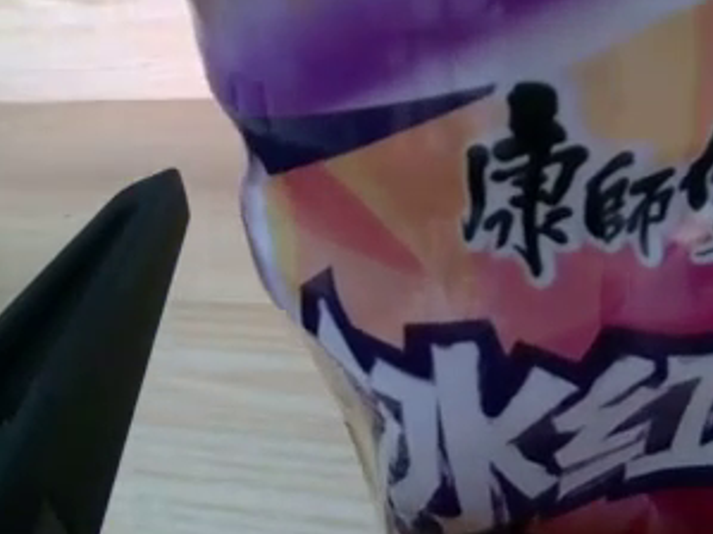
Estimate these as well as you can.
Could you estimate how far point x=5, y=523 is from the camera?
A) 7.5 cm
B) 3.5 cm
A
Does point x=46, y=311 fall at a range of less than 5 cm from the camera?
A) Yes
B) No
B
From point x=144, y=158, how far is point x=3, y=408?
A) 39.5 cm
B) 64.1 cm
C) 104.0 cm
A
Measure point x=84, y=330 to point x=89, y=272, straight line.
1.1 cm
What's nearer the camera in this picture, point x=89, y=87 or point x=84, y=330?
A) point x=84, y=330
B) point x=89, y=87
A
